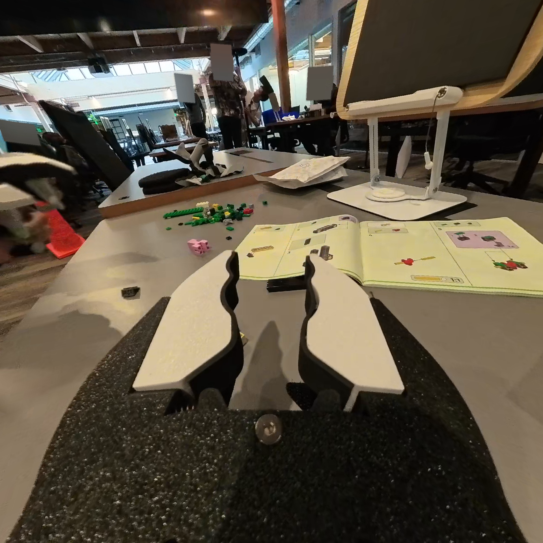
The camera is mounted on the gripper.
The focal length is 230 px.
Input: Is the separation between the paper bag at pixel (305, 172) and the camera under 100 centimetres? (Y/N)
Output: Y.
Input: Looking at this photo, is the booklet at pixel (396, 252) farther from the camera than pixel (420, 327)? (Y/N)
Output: Y.
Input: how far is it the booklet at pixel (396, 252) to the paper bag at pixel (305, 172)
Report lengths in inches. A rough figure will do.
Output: 15 inches.
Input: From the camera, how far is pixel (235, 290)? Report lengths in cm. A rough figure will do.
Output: 10 centimetres.
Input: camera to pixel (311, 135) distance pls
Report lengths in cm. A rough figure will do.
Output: 350 centimetres.
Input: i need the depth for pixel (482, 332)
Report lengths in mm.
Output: 185 millimetres.
